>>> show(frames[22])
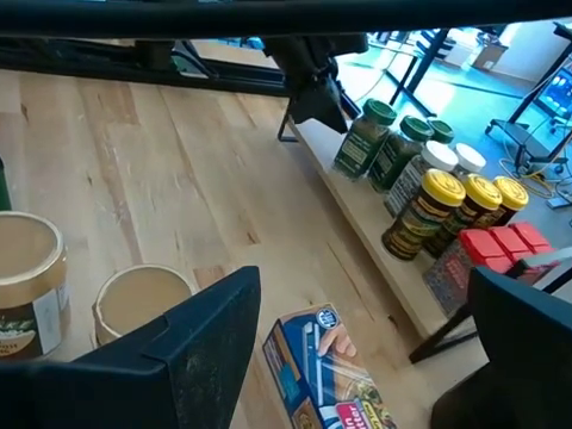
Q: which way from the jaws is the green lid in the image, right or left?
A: right
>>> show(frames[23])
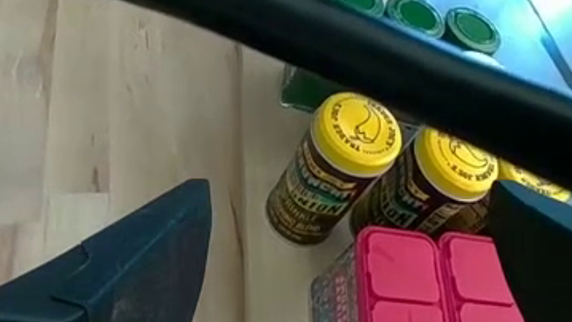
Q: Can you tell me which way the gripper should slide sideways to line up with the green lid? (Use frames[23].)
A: right
